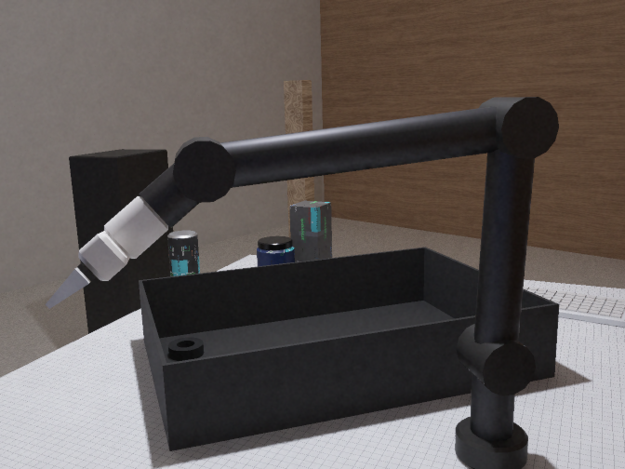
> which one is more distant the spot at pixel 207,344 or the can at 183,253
can at 183,253
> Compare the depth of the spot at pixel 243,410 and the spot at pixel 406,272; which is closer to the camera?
spot at pixel 243,410
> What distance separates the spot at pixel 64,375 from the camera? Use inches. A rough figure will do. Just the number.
40
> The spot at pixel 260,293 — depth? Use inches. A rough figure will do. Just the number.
48
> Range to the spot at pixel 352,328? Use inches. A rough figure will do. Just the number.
47
